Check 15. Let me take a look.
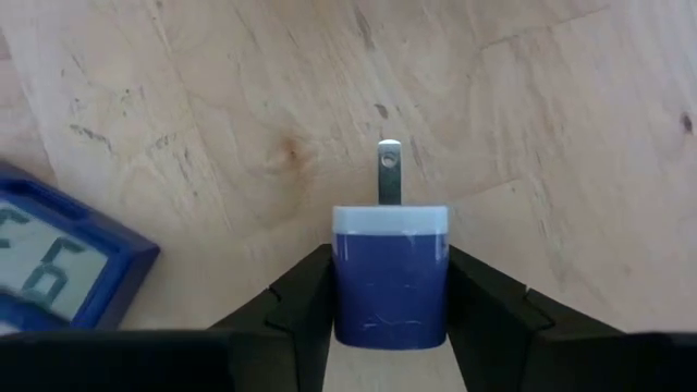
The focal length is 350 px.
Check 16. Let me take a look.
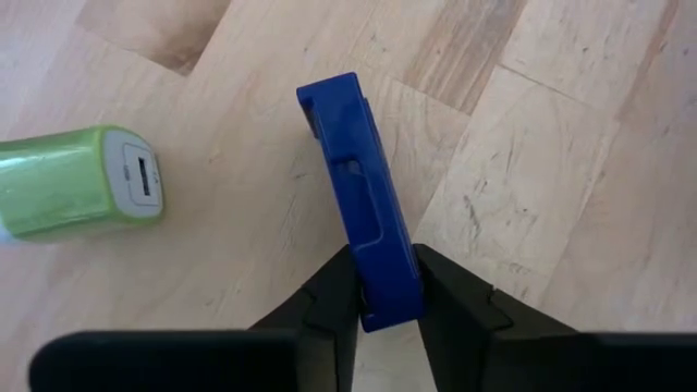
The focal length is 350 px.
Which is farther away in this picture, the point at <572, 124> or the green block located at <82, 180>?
the point at <572, 124>
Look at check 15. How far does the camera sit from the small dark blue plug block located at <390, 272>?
~8.3 cm
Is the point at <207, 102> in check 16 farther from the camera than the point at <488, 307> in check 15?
yes
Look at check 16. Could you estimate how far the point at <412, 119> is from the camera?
~11.7 cm
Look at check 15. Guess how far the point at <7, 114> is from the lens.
~10.7 cm
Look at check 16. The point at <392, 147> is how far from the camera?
~11.7 cm
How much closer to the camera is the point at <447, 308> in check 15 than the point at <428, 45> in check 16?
2.9 cm
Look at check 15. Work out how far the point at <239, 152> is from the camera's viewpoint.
~11.0 cm
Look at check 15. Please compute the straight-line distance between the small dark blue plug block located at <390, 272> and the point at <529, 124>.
~7.2 cm
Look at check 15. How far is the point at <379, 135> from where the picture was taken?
~11.2 cm
